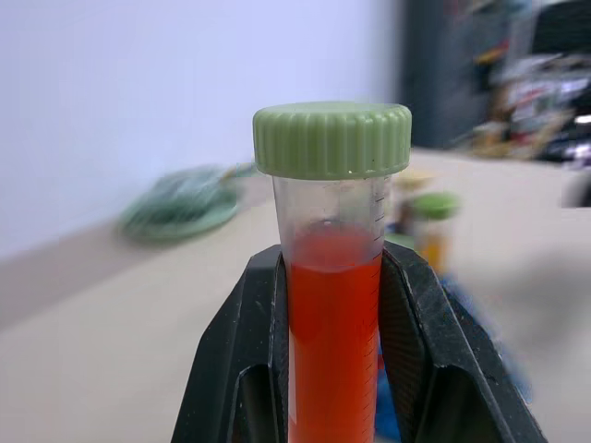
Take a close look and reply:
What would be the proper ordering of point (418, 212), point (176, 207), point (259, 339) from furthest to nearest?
point (176, 207) → point (418, 212) → point (259, 339)

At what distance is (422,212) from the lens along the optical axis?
31.1 centimetres

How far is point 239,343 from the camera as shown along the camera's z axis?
0.063 meters

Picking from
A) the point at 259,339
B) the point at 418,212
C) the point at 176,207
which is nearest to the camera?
the point at 259,339

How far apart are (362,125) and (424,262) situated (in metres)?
0.033

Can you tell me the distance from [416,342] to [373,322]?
2.5 cm

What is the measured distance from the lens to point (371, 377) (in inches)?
3.75

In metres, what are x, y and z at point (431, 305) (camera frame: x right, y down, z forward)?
(0.025, 0.015, 0.067)

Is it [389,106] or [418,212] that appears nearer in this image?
[389,106]

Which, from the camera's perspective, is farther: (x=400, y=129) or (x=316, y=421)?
(x=316, y=421)

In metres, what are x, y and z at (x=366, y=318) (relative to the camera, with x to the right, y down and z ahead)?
(0.017, 0.022, 0.085)

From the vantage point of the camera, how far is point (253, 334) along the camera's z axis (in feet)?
0.211

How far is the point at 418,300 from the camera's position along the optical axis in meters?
0.068

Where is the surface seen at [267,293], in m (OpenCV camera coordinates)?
(-0.005, 0.014, 0.073)

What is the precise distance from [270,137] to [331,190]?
0.016 m

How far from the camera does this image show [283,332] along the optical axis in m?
0.074

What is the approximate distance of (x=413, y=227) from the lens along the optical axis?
0.322m

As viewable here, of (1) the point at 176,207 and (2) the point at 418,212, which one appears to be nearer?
(2) the point at 418,212

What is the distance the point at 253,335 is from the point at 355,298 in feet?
0.088

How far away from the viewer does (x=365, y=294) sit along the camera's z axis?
0.082m

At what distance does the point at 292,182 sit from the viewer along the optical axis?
7.4 centimetres

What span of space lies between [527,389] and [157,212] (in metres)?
0.507

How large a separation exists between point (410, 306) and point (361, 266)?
0.046 feet
